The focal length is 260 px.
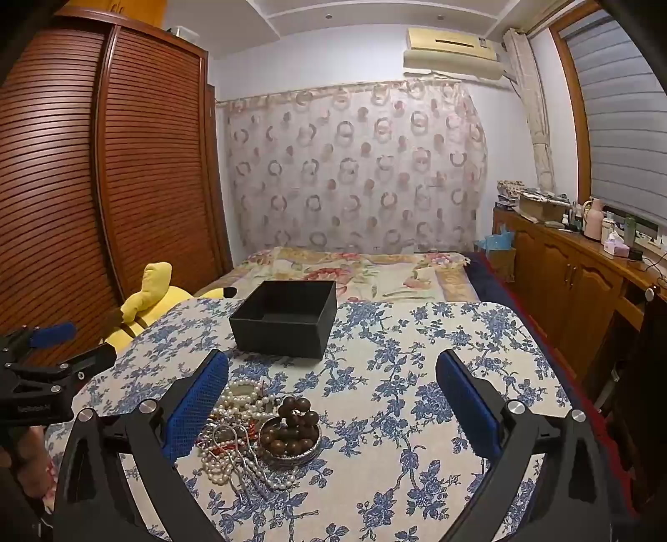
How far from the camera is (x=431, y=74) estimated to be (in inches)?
60.77

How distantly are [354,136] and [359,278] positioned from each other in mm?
1356

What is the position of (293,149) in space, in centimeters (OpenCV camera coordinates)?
(-33.9, -114.5, 201.6)

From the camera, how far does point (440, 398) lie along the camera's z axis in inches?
9.61

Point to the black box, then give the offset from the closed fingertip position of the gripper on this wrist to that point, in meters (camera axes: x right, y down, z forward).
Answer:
(286, 323), offset (-0.058, 0.015, 0.184)

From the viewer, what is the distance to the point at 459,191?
6.210ft

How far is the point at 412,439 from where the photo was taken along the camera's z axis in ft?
0.671

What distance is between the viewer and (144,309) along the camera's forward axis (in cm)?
62.7

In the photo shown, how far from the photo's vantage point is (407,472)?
0.171 meters

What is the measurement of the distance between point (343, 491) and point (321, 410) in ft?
0.324

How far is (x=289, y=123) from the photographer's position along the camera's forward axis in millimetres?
1926

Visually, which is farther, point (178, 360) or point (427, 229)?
point (427, 229)

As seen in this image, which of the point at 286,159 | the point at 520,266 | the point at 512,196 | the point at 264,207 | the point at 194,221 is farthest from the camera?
the point at 264,207

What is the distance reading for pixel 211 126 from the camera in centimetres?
180.3

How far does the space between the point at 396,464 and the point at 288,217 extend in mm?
2251

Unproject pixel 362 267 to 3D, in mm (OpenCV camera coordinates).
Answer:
(166, -79, 1403)

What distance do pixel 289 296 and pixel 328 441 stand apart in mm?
268

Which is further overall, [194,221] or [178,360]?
[194,221]
